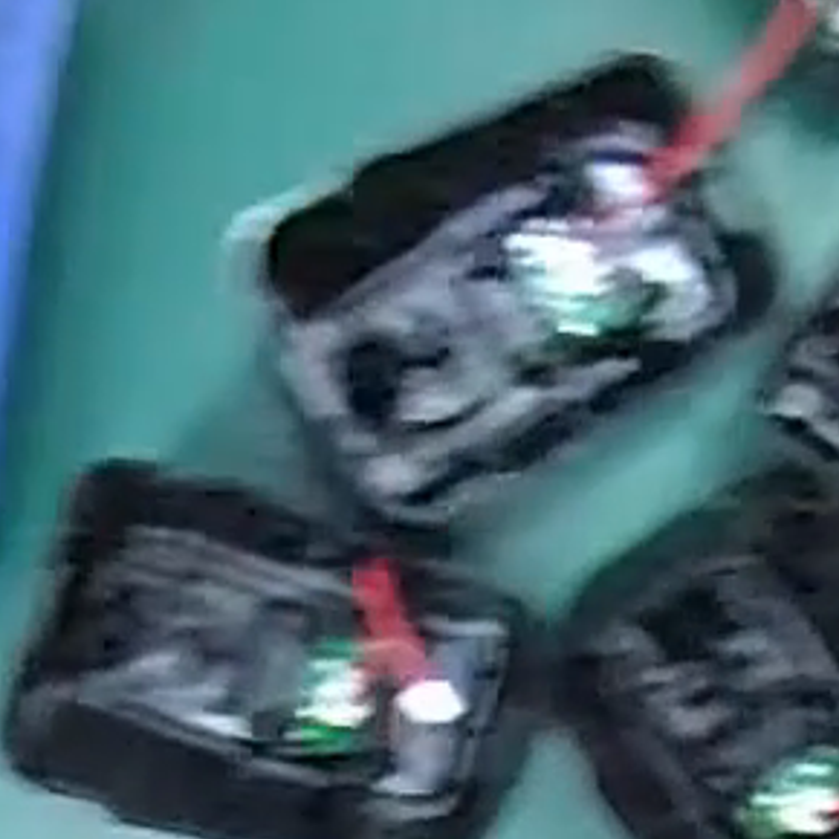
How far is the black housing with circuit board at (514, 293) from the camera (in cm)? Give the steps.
Edge pixels: (291, 413), (709, 173)
Real size ≈ 6.6 cm
Size in pixels = √((709 − 291)² + (413 − 173)²) = 482 px
Focal length ≈ 1950 px
Depth = focal length × real size ÷ size in pixels = 1950 × 6.6 ÷ 482 = 26.7 cm
